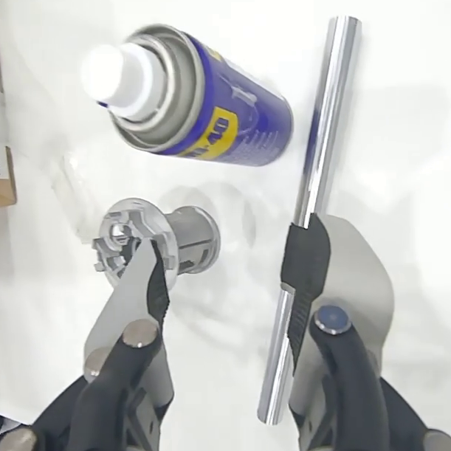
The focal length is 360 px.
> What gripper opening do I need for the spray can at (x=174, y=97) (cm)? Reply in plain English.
Width-wise, the spray can at (x=174, y=97) comes in at 4.3 centimetres.
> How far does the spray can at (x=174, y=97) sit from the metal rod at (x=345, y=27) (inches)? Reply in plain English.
The metal rod at (x=345, y=27) and the spray can at (x=174, y=97) sit about 4.3 inches from each other.
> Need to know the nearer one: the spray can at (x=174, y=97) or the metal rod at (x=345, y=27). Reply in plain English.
Of the spray can at (x=174, y=97) and the metal rod at (x=345, y=27), nearest the camera position is the spray can.
